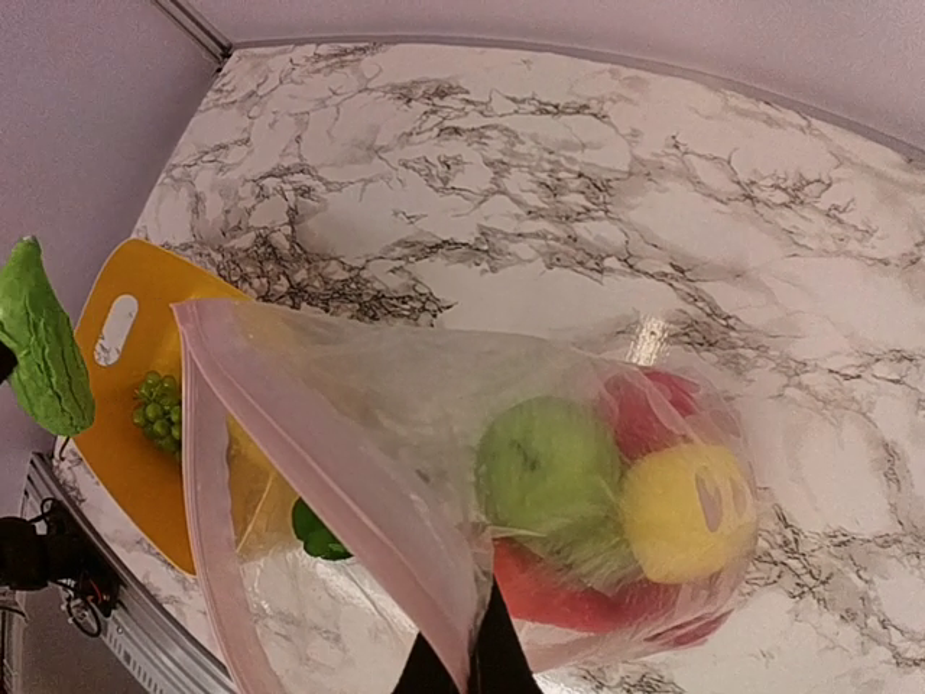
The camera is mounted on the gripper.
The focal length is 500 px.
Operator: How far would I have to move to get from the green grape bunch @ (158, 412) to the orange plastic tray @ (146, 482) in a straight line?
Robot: 79 mm
